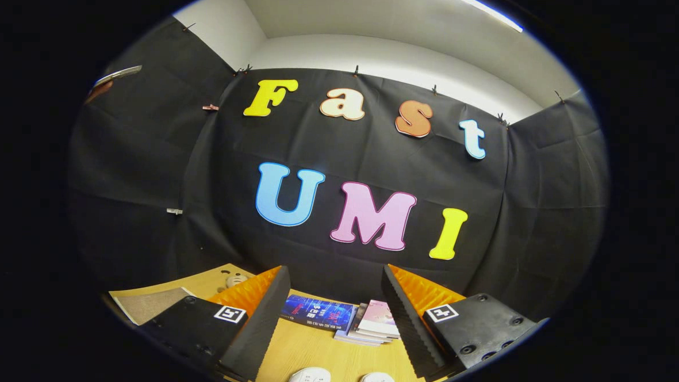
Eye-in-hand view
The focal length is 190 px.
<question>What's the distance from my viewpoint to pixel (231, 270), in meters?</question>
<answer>~0.759m</answer>
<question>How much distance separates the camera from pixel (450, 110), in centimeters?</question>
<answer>~86.9cm</answer>
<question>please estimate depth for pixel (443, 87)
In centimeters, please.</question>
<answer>~92.2cm</answer>
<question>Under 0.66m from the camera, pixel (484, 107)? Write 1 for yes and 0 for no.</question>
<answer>0</answer>
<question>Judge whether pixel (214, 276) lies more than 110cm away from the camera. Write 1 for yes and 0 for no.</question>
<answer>0</answer>
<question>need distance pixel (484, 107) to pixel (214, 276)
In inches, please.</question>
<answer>~75.6in</answer>
